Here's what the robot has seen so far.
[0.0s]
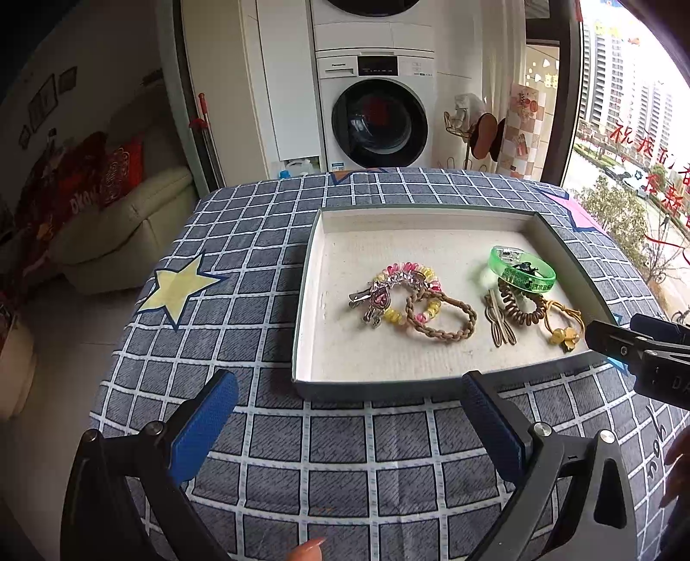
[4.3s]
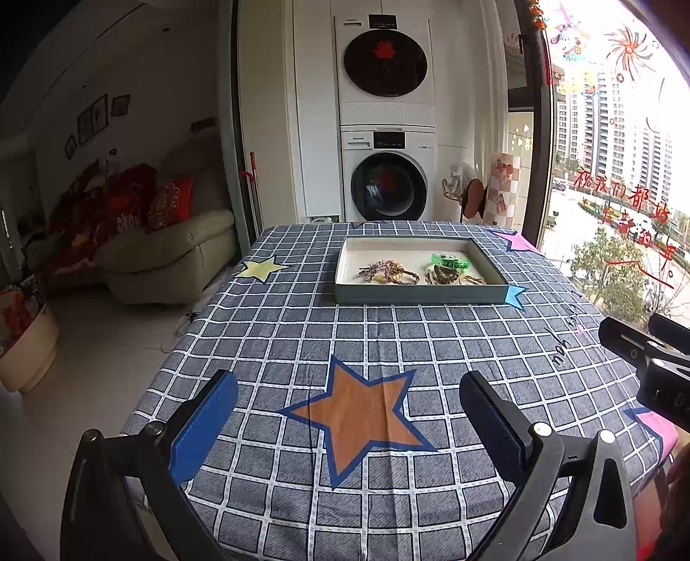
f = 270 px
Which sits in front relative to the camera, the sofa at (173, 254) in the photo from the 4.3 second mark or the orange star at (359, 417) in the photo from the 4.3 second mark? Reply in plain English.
The closer one is the orange star.

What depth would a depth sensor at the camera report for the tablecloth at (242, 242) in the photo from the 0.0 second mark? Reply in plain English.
Approximately 12.7 in.

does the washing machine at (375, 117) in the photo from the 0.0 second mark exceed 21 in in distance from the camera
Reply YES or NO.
YES.

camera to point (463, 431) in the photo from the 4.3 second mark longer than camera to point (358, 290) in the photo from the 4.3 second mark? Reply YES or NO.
NO.

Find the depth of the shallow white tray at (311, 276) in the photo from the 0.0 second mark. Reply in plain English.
9.3 in, roughly.

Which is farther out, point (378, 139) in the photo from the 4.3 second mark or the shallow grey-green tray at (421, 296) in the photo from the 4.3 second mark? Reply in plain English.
Point (378, 139) in the photo from the 4.3 second mark lies farther out.

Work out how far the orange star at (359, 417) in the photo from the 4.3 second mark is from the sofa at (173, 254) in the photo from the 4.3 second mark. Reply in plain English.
Around 48.1 in, point to point.

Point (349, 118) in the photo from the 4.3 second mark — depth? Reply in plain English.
Depth: 53.2 in.

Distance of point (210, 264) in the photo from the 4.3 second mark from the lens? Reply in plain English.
It's 48.6 in away.

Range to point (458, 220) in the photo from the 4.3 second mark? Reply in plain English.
It's roughly 65.6 in from the lens.

